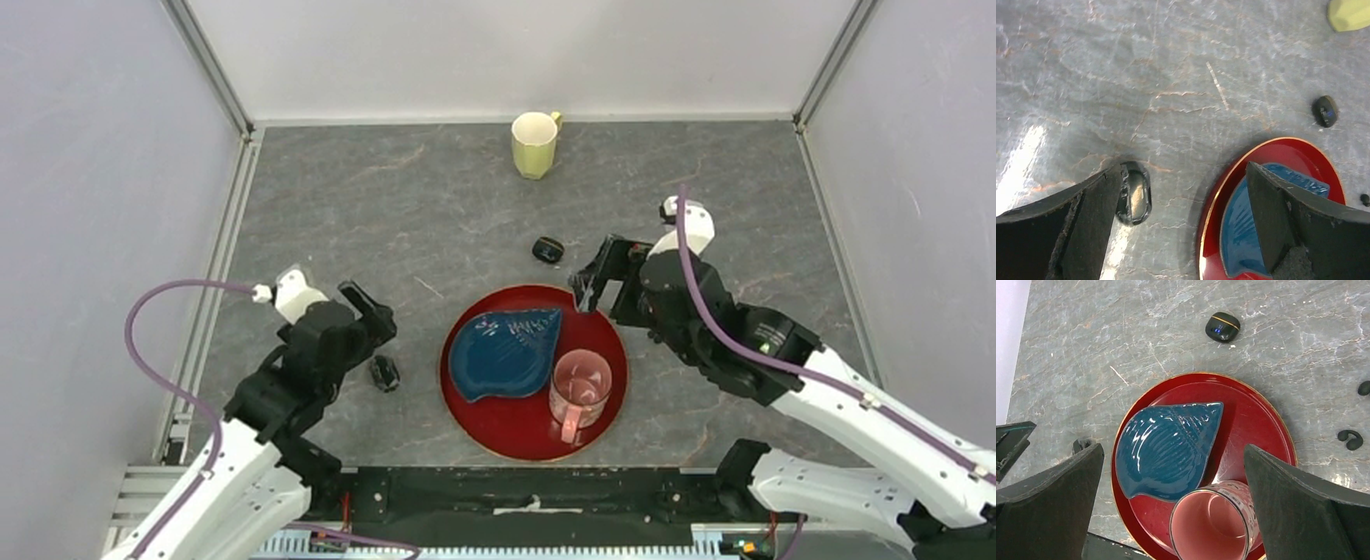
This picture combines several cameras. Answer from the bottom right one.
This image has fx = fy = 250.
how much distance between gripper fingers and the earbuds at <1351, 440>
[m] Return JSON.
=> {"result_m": 0.265}
